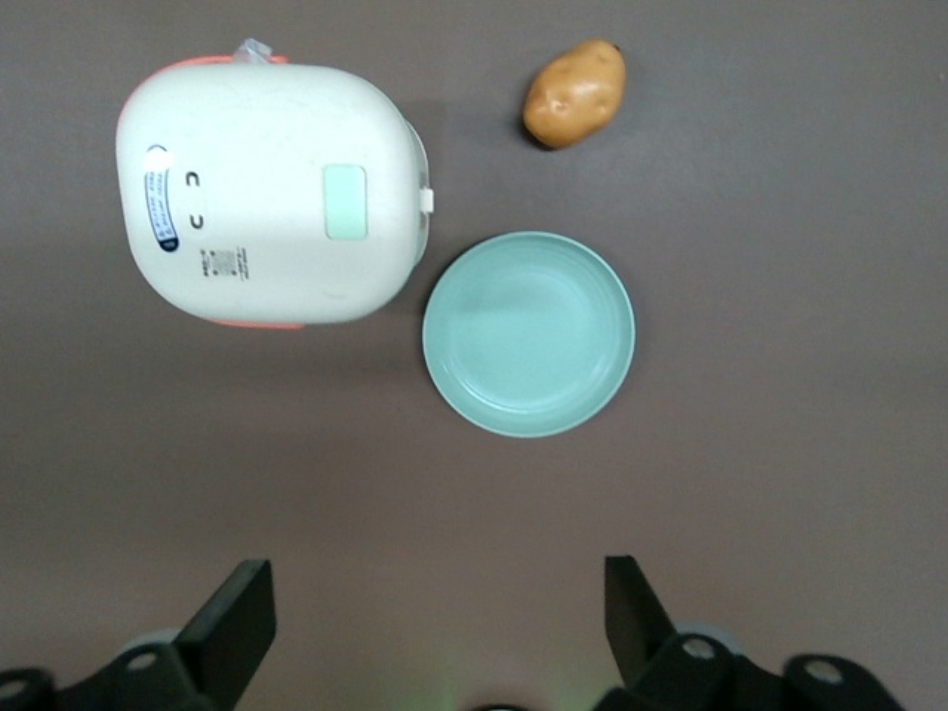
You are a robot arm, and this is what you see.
What width must the gripper clear to close on the pale green rectangular panel?
[A] 1.5 cm [B] 4.1 cm [C] 0.9 cm [D] 2.5 cm
D

how long is the pale green rectangular panel actually, not in the image
[A] 2.1 cm [B] 9.3 cm [C] 4.4 cm
C

Looking at this photo, what's the depth of the pale green rectangular panel?
[A] 20.5 cm [B] 58.6 cm [C] 34.6 cm
C

